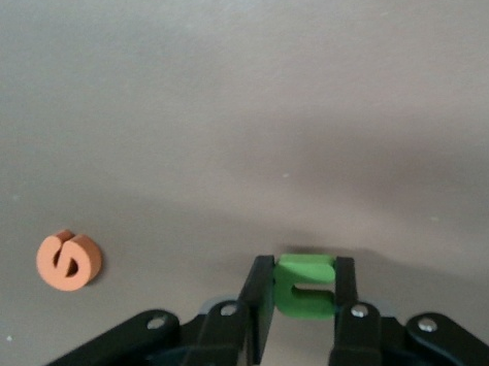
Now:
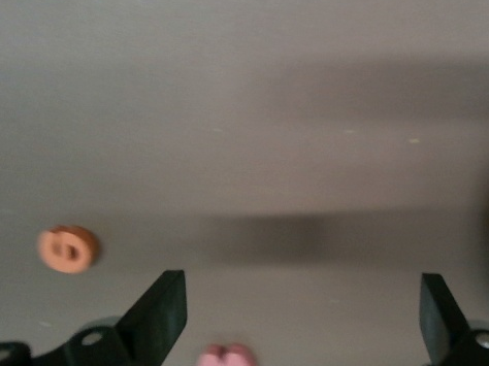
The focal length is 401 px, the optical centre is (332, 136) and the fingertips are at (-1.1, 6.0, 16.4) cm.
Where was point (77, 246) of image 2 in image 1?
[79, 261]
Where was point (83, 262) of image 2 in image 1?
[79, 280]
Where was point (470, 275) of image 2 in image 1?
out of view
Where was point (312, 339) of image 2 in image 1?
out of view
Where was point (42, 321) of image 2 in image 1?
[10, 336]
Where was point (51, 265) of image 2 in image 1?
[45, 278]
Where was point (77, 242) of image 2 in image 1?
[82, 256]
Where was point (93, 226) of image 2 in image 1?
[101, 241]
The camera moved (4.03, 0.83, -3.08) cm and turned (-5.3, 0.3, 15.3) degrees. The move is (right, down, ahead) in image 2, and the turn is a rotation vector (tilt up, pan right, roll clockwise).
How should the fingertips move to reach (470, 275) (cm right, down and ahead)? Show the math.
In image 1: out of view, so can't triangulate
Depth by eye ≈ 22.4 cm
Right of the camera ≈ 7.8 cm
Down from the camera ≈ 7.9 cm
Offset = (right, down, depth) - fingertips = (7.8, 7.9, 22.4) - (-1.1, 6.0, 16.4) = (8.9, 1.9, 6.0) cm
Is that point where the fingertips would close? no
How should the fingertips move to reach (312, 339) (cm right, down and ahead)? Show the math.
In image 1: out of view, so can't triangulate
Depth by eye ≈ 23.6 cm
Right of the camera ≈ -1.2 cm
Down from the camera ≈ 12.1 cm
Offset = (right, down, depth) - fingertips = (-1.2, 12.1, 23.6) - (-1.1, 6.0, 16.4) = (-0.1, 6.1, 7.2) cm
Is that point where the fingertips would close? no
